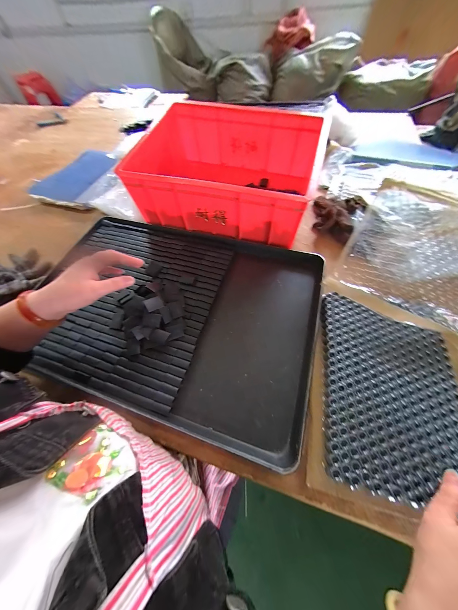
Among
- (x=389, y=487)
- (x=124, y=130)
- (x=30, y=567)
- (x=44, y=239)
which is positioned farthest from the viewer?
(x=124, y=130)

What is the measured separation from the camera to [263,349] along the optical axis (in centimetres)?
36.6

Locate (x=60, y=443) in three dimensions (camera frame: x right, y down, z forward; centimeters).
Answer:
(-15.1, 12.4, 17.7)

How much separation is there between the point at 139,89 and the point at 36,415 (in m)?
1.913

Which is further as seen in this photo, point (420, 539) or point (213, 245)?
point (213, 245)

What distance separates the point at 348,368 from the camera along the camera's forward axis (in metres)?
0.318

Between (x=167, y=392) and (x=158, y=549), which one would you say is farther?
(x=167, y=392)

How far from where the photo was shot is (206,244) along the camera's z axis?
1.592 ft

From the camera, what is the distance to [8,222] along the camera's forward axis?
2.014ft

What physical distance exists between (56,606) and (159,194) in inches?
20.84

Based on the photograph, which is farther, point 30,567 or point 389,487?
point 389,487

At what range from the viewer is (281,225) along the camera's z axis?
1.340 feet

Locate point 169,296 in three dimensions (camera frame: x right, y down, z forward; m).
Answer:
(-0.123, -0.018, 0.409)

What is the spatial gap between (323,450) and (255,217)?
0.425 metres

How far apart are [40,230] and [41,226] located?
0.020m

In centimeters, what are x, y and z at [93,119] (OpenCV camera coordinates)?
(-66.3, -91.1, 96.8)

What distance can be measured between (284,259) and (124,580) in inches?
18.65

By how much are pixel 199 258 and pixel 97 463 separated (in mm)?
386

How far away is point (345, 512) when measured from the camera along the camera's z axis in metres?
0.267

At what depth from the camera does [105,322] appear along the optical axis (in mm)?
400

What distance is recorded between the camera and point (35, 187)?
2.272 ft

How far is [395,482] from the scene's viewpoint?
0.249m

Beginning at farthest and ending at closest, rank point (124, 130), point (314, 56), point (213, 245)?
point (314, 56) → point (124, 130) → point (213, 245)
